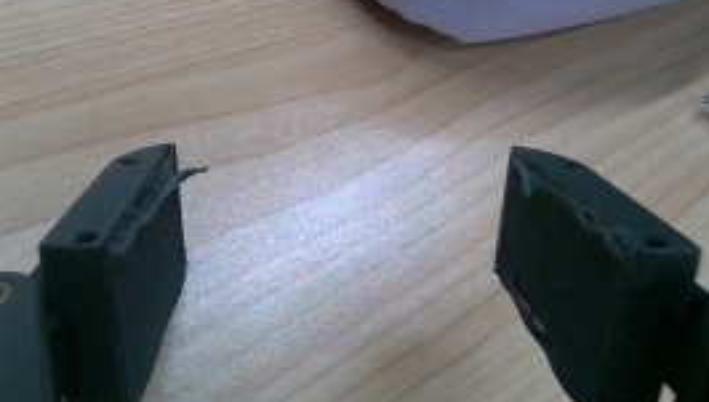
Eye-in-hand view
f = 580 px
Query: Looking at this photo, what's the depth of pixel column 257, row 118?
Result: The depth is 13.2 cm.
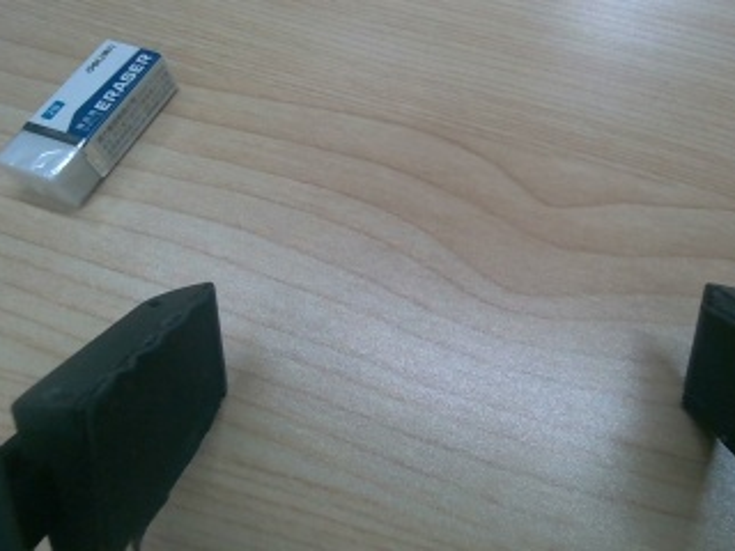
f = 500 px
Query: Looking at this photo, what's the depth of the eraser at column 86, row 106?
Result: The depth is 12.3 cm.
